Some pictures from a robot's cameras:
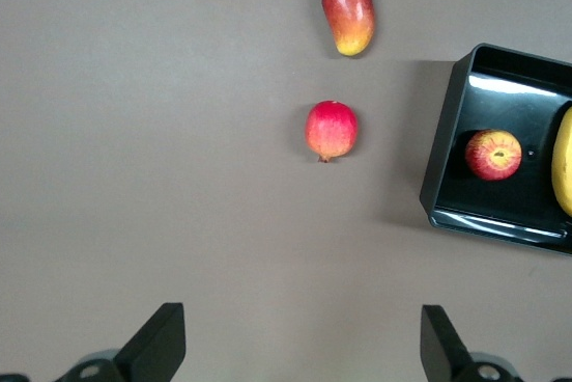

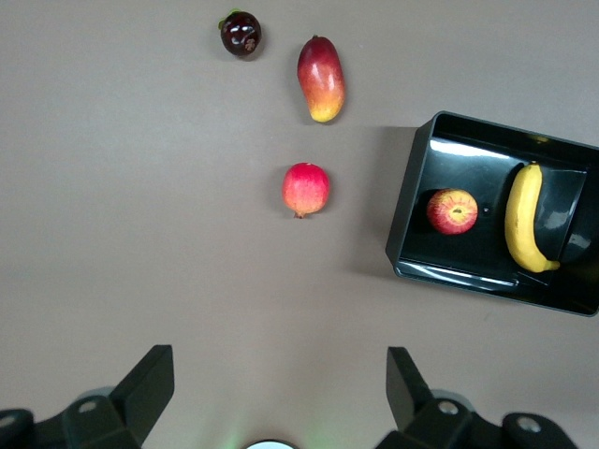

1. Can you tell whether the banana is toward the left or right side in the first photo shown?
right
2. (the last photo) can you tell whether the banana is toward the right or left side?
right
